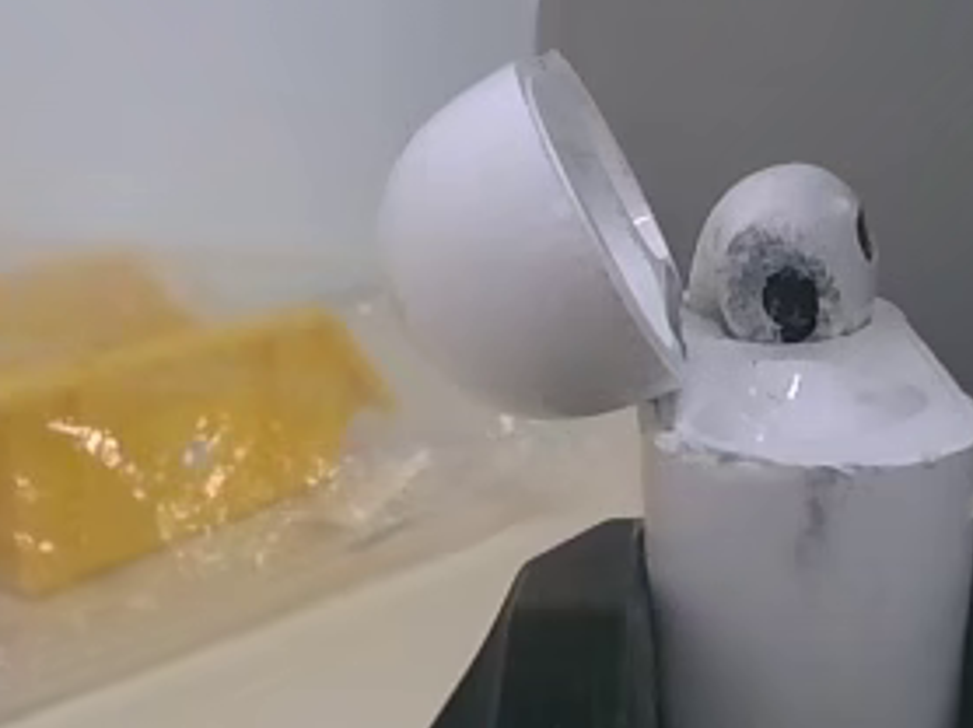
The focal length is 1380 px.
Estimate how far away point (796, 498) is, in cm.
7.5
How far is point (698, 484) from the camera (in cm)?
7.8
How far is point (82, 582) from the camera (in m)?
0.41
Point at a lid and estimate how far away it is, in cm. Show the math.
Pixel: (523, 250)
Edge pixels: (448, 106), (600, 410)
Size in the image = √((600 − 448)² + (410 − 106)²) = 340 px
True size ≈ 1.9 cm
Depth = focal length × true size ÷ size in the image = 1380 × 1.9 ÷ 340 = 7.7 cm
